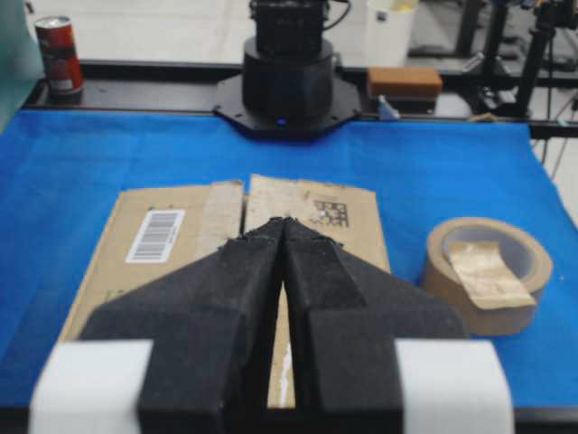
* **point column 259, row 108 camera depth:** 79.5 centimeters
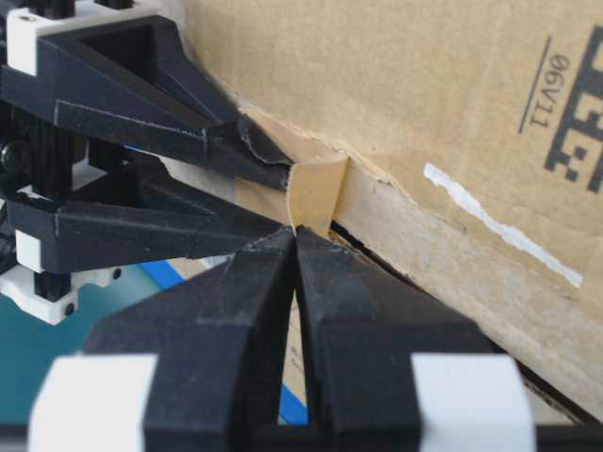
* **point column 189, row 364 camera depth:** 6.7 centimeters
